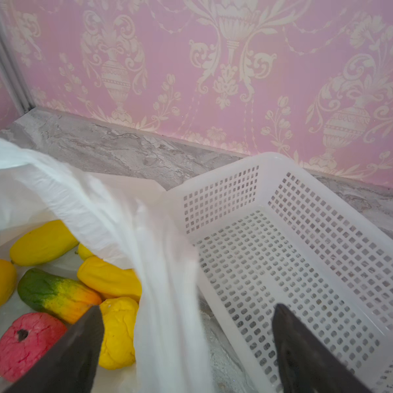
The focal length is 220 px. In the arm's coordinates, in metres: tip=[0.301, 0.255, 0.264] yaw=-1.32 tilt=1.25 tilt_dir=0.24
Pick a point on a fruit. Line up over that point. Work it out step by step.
Fruit: pixel (57, 294)
Going straight down, the gripper lands at: (175, 389)
Offset right in the picture ≈ -0.160 m
Offset up in the picture ≈ 0.088 m
Picture right, in the arm's axes = (cos(yaw), sin(yaw)) = (cos(-1.32), sin(-1.32)) = (0.248, -0.969)
Picture up, in the arm's axes = (-sin(yaw), cos(yaw)) = (0.969, 0.248)
Move = offset right · picture right + offset up · picture up = -0.160 · (0.248, -0.969) + 0.088 · (0.969, 0.248) = (0.046, 0.177) m
New position = tip + move = (0.301, 0.255) + (0.046, 0.177) = (0.347, 0.432) m
Distance to move = √(0.046² + 0.177²) = 0.183 m
Lined up already (within 0.02 m)? 0.183 ≥ 0.02, so no
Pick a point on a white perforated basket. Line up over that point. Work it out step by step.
White perforated basket: pixel (312, 254)
Going straight down, the gripper lands at: (175, 389)
Offset right in the picture ≈ 0.240 m
Offset up in the picture ≈ 0.172 m
Picture right, in the arm's axes = (cos(yaw), sin(yaw)) = (cos(-1.32), sin(-1.32)) = (0.248, -0.969)
Picture up, in the arm's axes = (-sin(yaw), cos(yaw)) = (0.969, 0.248)
Move = offset right · picture right + offset up · picture up = 0.240 · (0.248, -0.969) + 0.172 · (0.969, 0.248) = (0.226, -0.190) m
New position = tip + move = (0.301, 0.255) + (0.226, -0.190) = (0.527, 0.065) m
Distance to move = √(0.226² + (-0.190)²) = 0.295 m
Lined up already (within 0.02 m)? 0.295 ≥ 0.02, so no
